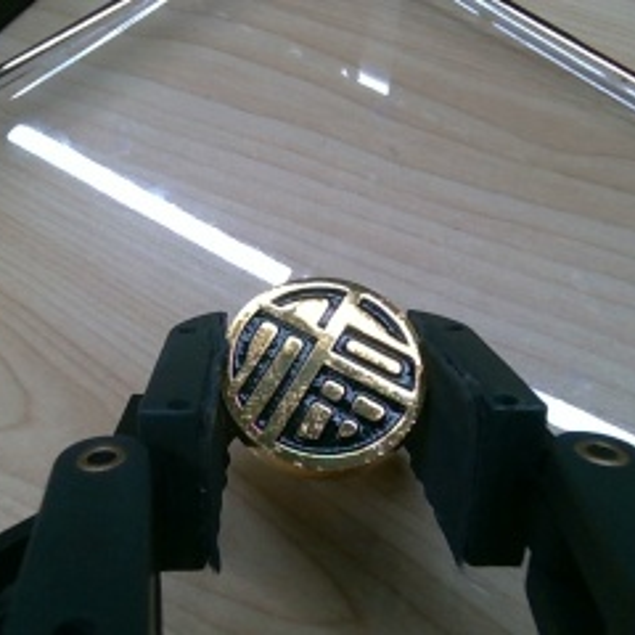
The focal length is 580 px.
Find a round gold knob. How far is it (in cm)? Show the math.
Position in the image: (324, 374)
Endpoints: (322, 281), (322, 472)
Size in pixels = 472 - 281 = 191 px
True size ≈ 2.9 cm
Depth = focal length * true size / size in pixels = 580 * 2.9 / 191 = 8.8 cm
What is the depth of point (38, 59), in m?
0.176
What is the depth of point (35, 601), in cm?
4.8
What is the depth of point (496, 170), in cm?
14.6
